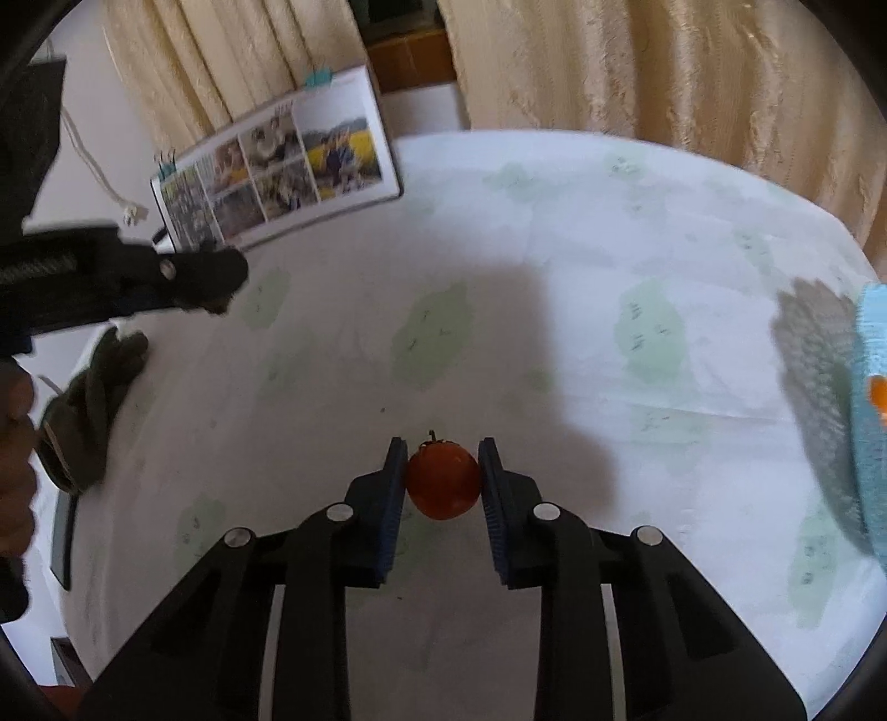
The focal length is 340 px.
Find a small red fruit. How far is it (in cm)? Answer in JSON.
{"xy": [442, 471], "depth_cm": 10.5}
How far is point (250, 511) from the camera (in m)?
0.148
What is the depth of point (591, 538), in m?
0.064
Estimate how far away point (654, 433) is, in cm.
12.9
